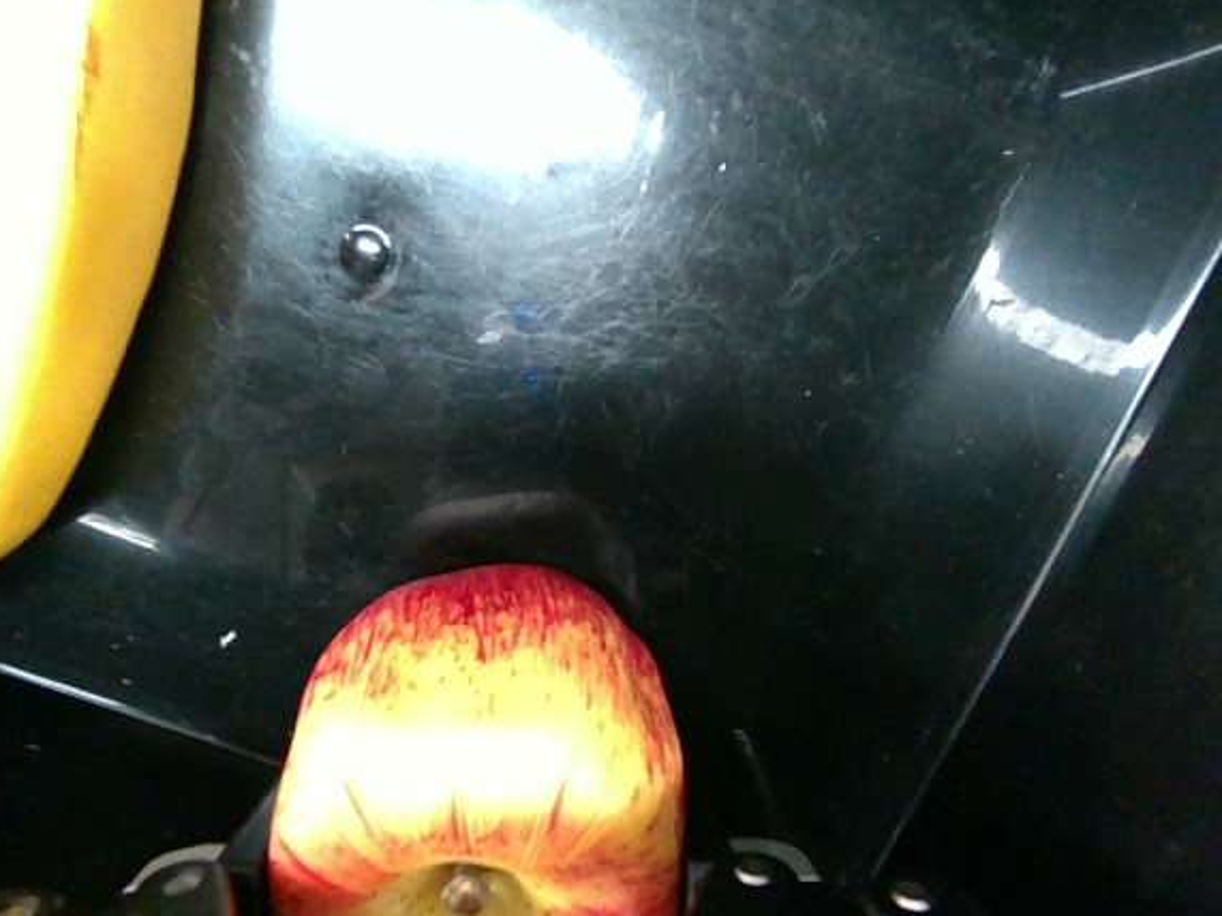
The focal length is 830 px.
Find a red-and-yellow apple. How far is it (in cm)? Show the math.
Pixel: (478, 782)
Endpoints: (283, 774), (683, 774)
Size in pixels = 683 - 283 = 400 px
Actual size: about 6.0 cm
Depth = focal length * actual size / size in pixels = 830 * 6.0 / 400 = 12.4 cm
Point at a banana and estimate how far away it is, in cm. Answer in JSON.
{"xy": [3, 281], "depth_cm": 12.2}
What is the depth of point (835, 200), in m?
0.154
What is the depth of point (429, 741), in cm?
11.5
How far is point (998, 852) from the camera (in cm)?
16.1
